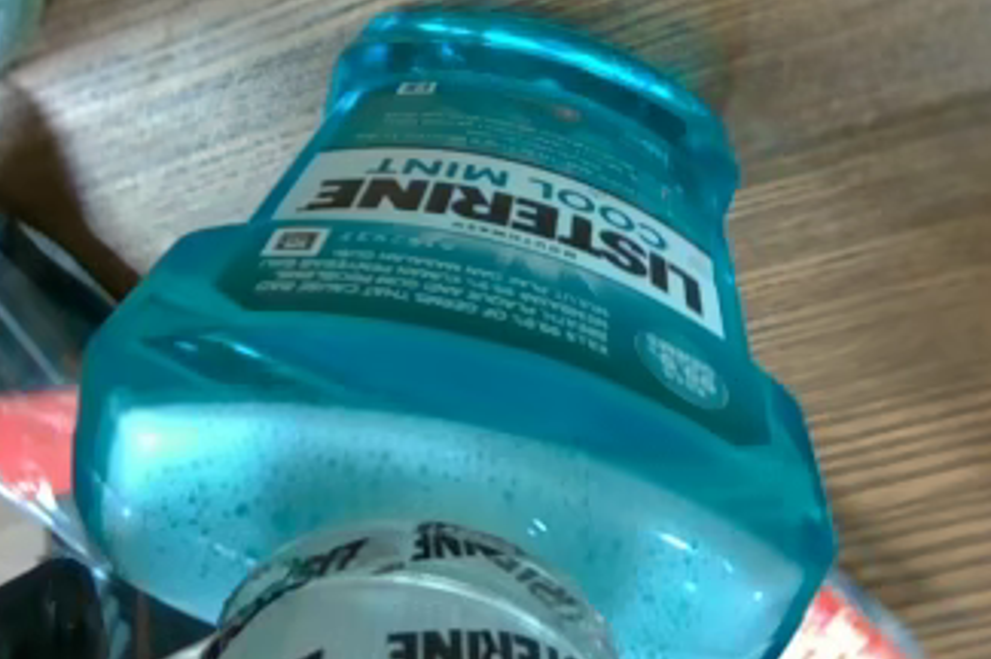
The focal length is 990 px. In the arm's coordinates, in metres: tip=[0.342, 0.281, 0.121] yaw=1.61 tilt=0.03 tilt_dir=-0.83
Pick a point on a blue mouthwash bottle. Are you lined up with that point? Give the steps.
Blue mouthwash bottle: pixel (437, 355)
Where the gripper would land: (577, 596)
Offset right in the image ~ -0.014 m
Offset up in the image ~ 0.022 m
Image right, in the arm's axes = (cos(yaw), sin(yaw)) = (cos(1.61), sin(1.61)) = (-0.039, 0.999)
Image up, in the arm's axes = (-sin(yaw), cos(yaw)) = (-0.999, -0.039)
Move = offset right * image right + offset up * image up = -0.014 * (-0.039, 0.999) + 0.022 * (-0.999, -0.039) = (-0.021, -0.015) m
New position = tip + move = (0.342, 0.281) + (-0.021, -0.015) = (0.321, 0.266) m
Distance to move = sqrt((-0.021)**2 + (-0.015)**2) = 0.026 m
Lined up (within 0.02 m)? 0.026 >= 0.02, so no
